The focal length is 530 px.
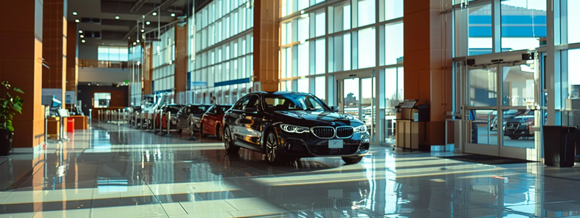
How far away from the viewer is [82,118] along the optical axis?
2622 cm

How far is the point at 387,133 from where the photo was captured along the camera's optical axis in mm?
15641

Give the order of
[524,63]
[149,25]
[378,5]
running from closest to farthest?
1. [524,63]
2. [378,5]
3. [149,25]

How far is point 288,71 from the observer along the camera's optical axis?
22.4m

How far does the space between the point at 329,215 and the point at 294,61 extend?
17.0 meters

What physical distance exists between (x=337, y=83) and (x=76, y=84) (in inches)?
1080

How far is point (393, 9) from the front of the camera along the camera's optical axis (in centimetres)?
1552

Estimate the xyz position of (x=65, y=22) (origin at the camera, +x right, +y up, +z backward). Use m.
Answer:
(-10.42, 4.00, -24.86)

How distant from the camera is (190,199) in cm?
594

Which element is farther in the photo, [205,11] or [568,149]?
[205,11]

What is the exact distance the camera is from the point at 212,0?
32.4m

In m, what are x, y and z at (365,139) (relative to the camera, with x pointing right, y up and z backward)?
(1.32, -0.54, -9.39)

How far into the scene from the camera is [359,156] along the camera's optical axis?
9.61 m

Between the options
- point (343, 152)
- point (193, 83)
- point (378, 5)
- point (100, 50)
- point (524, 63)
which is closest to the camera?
point (343, 152)

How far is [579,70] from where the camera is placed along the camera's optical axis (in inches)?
398

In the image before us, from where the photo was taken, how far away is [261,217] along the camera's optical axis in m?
5.00

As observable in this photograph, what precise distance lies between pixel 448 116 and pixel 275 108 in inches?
199

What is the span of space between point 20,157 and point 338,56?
35.4 ft

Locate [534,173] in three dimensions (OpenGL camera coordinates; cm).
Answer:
(394, -104, -862)

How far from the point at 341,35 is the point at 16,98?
1056 cm

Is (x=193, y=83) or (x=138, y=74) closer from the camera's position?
(x=193, y=83)

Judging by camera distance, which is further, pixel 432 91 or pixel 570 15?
pixel 432 91

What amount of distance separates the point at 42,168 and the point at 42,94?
5.47 meters
